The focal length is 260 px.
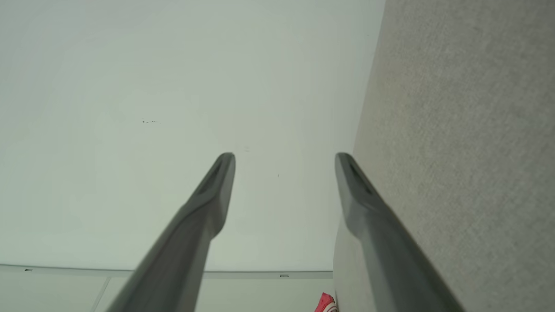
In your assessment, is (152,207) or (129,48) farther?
(152,207)

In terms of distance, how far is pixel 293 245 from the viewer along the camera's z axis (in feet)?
3.34

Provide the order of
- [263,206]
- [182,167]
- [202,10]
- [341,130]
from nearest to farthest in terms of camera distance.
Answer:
[202,10] < [341,130] < [182,167] < [263,206]

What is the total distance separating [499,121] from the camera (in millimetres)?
146

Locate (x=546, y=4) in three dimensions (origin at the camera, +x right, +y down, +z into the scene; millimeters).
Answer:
(137, -77, 113)

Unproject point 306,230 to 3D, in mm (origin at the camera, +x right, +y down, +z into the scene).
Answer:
(109, 278, 953)

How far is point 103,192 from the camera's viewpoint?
2.818 ft

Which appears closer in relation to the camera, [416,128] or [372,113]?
[416,128]

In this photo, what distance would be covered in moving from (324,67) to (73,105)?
2.143 feet

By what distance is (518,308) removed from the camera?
14.0cm

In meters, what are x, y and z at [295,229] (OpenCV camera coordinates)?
(0.066, 0.276, 0.955)

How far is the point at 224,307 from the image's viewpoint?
3.542 feet

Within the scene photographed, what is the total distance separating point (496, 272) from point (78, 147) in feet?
3.07

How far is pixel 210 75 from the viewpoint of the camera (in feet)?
1.93

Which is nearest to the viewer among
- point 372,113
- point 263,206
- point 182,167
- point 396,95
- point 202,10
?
point 396,95

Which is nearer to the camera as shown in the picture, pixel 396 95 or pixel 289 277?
pixel 396 95

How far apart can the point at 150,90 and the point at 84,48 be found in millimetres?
162

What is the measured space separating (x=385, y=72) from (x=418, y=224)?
0.19m

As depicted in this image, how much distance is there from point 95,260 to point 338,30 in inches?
53.03

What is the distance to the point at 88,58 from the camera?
0.57 m

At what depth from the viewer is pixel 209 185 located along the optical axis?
3.60 inches

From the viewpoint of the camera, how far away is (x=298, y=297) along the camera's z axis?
3.594ft

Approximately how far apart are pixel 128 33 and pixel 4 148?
608 mm
